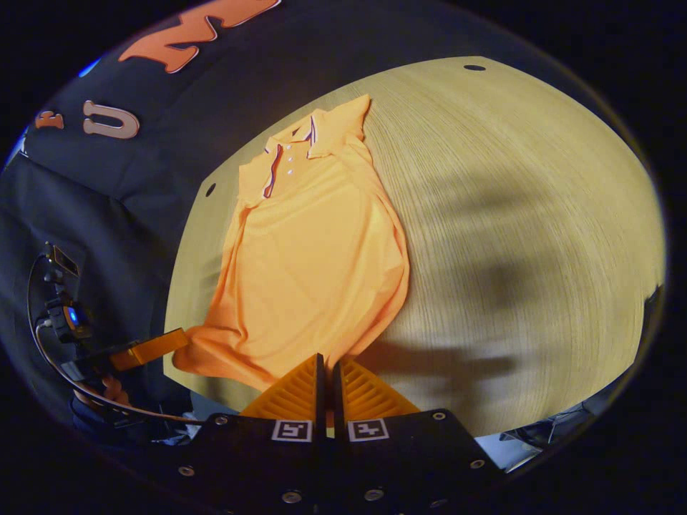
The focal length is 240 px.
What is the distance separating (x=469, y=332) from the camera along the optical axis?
0.487 feet

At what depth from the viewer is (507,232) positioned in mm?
159

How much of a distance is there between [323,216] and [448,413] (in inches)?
9.37

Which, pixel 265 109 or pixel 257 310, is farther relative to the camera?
pixel 265 109

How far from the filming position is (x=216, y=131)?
1.675 feet

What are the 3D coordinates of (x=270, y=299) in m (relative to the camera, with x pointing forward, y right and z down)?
(0.248, -0.082, 0.054)

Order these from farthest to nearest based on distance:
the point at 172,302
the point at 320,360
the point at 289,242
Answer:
the point at 172,302
the point at 289,242
the point at 320,360

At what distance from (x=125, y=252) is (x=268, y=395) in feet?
3.45

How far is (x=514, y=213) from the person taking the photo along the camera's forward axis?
159mm

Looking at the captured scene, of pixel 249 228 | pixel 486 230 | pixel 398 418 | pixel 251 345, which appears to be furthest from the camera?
pixel 249 228

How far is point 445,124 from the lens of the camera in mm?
229

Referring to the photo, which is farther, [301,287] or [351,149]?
[351,149]

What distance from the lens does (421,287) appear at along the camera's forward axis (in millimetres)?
183

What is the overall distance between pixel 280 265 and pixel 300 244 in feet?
0.12

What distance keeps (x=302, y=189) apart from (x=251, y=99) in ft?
1.39

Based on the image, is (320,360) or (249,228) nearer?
(320,360)

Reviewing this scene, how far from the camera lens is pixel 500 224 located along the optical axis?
0.539 feet

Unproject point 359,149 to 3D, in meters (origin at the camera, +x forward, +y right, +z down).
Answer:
(0.267, 0.024, -0.157)

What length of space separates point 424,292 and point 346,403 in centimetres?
12.1

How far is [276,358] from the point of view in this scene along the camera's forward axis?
0.21 meters

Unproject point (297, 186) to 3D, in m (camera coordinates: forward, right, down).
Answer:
(0.307, -0.063, -0.115)

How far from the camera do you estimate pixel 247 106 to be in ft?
1.48

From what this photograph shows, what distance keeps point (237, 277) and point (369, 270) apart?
0.19m
